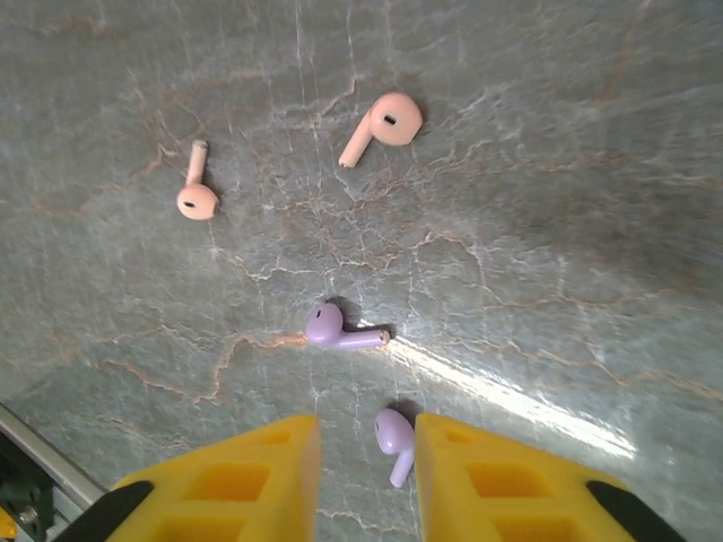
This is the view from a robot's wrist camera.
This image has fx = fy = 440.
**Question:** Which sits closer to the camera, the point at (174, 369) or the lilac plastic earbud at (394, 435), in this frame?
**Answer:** Closer: the lilac plastic earbud at (394, 435)

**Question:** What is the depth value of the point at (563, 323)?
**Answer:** It's 13.5 centimeters away.

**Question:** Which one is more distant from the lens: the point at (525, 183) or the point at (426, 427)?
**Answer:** The point at (525, 183) is more distant.

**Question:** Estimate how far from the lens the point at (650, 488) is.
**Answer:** The point at (650, 488) sits about 13.3 centimeters away.

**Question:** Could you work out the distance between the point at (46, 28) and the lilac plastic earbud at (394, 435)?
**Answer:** Looks like 26.2 centimeters.

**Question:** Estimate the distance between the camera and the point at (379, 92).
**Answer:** Maybe 14.7 centimeters.

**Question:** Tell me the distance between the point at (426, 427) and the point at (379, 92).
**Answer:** roughly 11.1 centimeters

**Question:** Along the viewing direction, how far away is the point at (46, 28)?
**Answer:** Depth: 22.5 centimeters.

